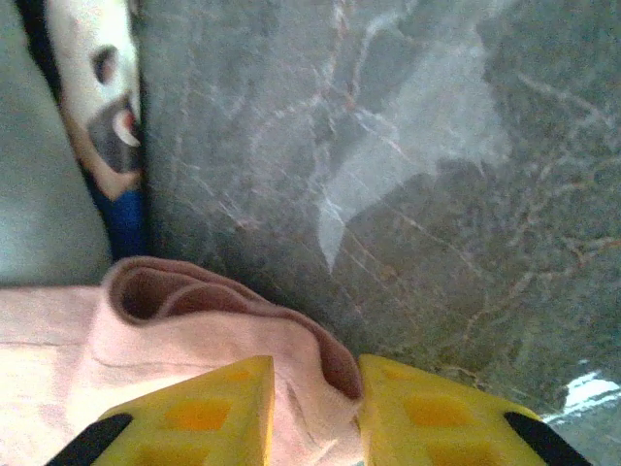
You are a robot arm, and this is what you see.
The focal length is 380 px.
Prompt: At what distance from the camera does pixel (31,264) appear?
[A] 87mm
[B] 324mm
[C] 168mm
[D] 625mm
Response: [A]

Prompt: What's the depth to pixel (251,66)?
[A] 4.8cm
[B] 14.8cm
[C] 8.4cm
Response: [C]

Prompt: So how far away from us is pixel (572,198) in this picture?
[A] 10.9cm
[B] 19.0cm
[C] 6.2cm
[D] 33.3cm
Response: [C]

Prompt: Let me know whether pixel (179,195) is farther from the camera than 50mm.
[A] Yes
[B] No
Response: [A]

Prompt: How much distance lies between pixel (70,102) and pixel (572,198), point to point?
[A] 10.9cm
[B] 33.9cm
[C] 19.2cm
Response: [A]

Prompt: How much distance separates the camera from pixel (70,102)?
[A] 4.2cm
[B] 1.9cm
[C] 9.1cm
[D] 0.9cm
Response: [C]

